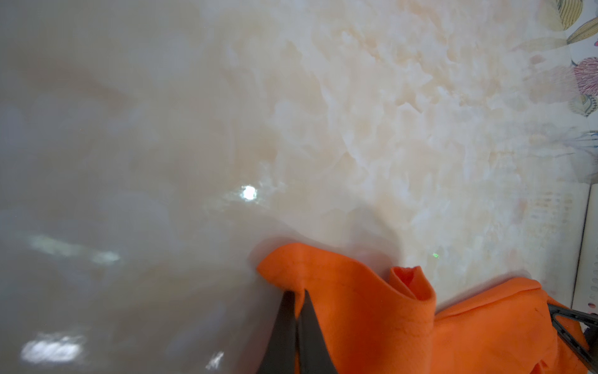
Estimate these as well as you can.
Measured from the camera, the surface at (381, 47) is 4.9in away.
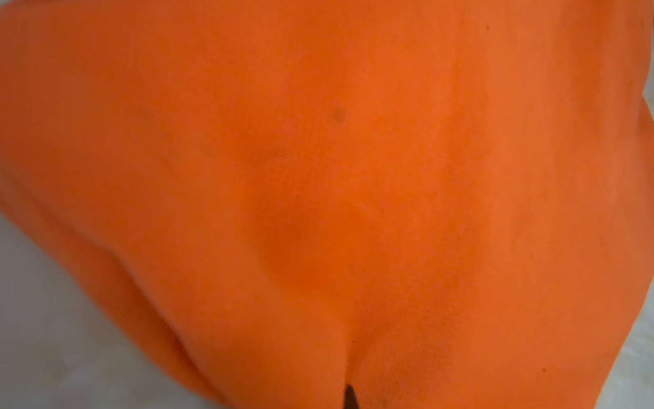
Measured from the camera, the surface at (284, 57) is 3.1in away.
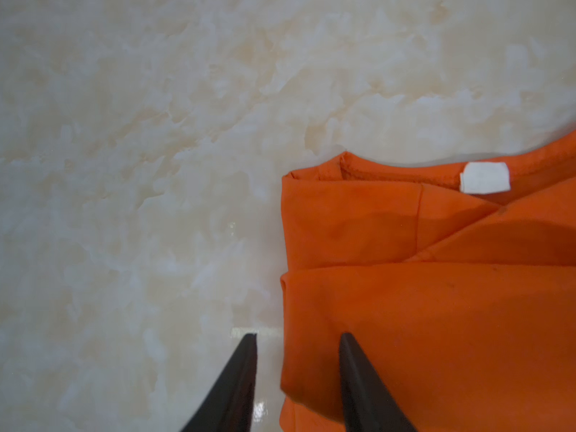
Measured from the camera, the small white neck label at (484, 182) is 5.4in away.
